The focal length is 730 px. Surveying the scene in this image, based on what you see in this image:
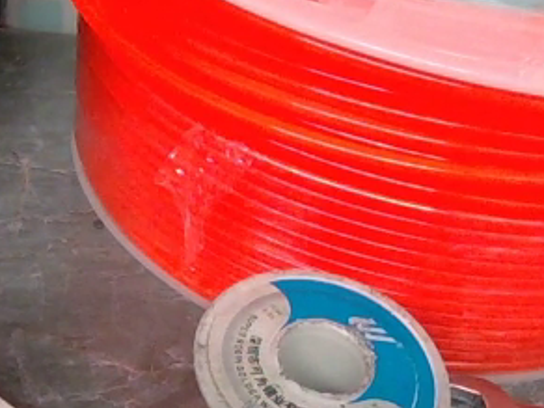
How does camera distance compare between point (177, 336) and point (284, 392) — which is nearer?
point (284, 392)

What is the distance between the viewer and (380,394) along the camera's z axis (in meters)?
0.180

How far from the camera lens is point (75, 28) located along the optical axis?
0.457 meters

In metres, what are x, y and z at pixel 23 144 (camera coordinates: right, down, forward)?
(-0.118, -0.028, 0.336)

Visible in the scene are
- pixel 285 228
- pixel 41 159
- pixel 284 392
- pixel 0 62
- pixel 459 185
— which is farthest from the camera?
pixel 0 62

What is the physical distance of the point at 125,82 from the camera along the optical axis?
0.253 metres

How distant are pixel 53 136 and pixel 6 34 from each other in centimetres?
11.4

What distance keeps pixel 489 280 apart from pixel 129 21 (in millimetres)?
148

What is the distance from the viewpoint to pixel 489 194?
0.222 m

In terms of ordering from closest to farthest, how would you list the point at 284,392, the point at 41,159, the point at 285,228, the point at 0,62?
the point at 284,392 → the point at 285,228 → the point at 41,159 → the point at 0,62

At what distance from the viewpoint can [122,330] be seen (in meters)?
0.259

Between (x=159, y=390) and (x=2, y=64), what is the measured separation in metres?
0.233

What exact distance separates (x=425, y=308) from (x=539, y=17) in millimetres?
105

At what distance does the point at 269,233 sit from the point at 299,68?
61 millimetres

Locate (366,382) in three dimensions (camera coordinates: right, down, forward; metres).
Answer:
(0.023, 0.043, 0.182)

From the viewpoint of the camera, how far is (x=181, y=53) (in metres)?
0.230

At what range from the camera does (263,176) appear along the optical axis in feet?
0.761

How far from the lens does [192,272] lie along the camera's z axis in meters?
0.270

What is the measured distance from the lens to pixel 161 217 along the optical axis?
10.46 inches

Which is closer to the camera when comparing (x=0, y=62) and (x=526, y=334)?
(x=526, y=334)

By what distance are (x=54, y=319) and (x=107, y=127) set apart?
0.075 meters

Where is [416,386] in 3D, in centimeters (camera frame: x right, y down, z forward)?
(3.5, 4.5, 18.4)

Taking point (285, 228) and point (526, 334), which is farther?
point (526, 334)
